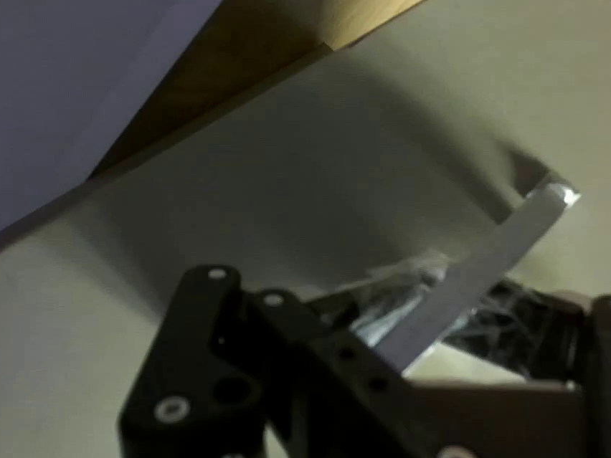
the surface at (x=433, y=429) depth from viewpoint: 0.076 metres
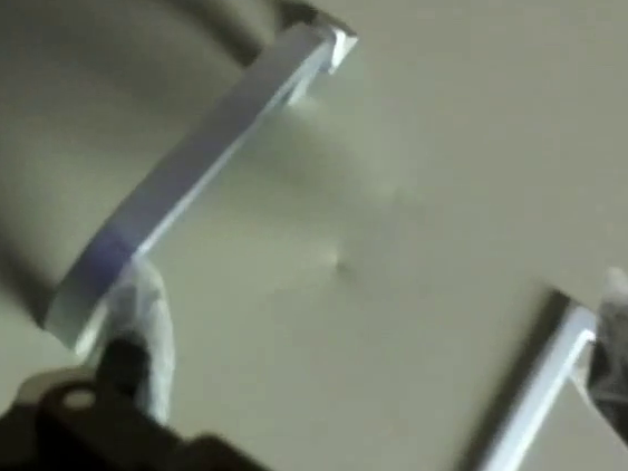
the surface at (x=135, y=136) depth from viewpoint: 0.218 metres
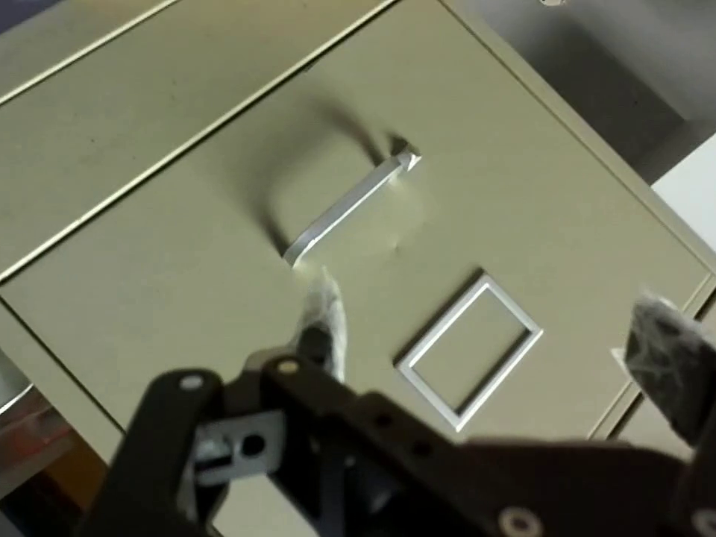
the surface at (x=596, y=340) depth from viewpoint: 0.386 metres
